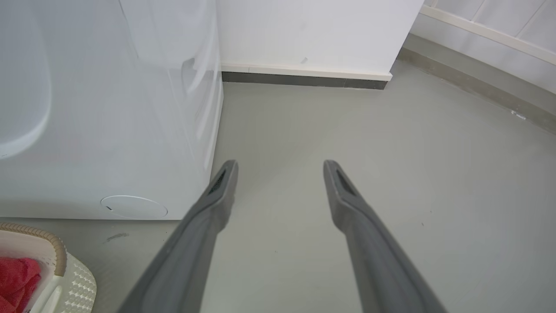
* **the dark skirting at [303, 80] z distance from camera (inches):** 34.3
* **the washing machine at [108, 108]-to-point [437, 191] depth gap (inches):** 14.6
* **distance from point [351, 50] to the basket at [57, 257] (inches):** 36.9
